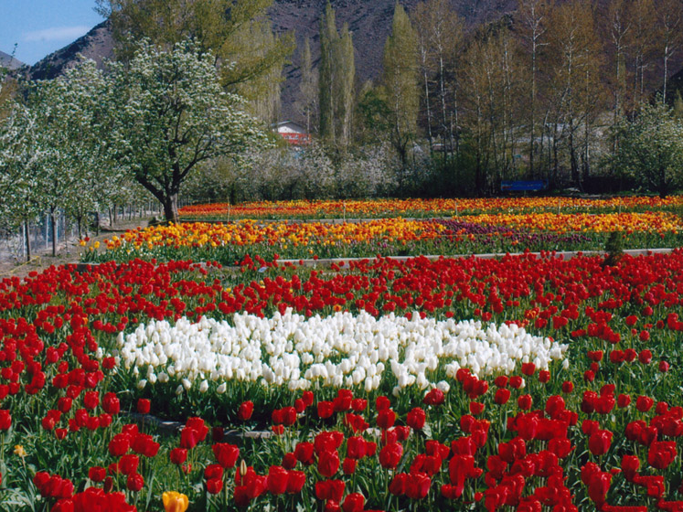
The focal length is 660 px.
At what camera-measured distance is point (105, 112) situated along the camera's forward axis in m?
19.1

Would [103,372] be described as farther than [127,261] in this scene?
No

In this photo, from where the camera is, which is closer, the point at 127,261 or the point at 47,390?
the point at 47,390

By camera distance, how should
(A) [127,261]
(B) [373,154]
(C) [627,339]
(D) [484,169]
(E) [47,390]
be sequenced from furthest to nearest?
1. (B) [373,154]
2. (D) [484,169]
3. (A) [127,261]
4. (C) [627,339]
5. (E) [47,390]

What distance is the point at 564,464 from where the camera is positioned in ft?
10.0

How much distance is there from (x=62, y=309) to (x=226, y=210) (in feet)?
78.0

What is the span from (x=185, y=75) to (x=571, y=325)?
1607cm

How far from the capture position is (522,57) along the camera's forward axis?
40.8 metres

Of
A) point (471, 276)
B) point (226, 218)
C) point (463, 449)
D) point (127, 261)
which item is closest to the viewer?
point (463, 449)

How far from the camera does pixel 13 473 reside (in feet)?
10.1

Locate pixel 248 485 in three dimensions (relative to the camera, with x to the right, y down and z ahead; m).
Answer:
(-0.31, 0.76, 2.17)

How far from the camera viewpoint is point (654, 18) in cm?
3728

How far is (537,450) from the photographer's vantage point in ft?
10.4

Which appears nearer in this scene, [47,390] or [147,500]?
[147,500]

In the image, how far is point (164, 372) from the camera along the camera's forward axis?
4.12 m

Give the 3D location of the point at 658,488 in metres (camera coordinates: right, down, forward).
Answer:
(1.05, 0.77, 2.20)

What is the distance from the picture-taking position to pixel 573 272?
7.56 meters

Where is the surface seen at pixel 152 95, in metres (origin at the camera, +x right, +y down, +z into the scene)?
(-5.41, -4.59, 18.62)

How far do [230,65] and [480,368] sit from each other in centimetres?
1939

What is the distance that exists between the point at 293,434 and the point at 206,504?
869 mm

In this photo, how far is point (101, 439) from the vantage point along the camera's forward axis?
129 inches

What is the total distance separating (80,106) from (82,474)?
58.7 ft

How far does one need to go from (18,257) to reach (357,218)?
10.5 metres
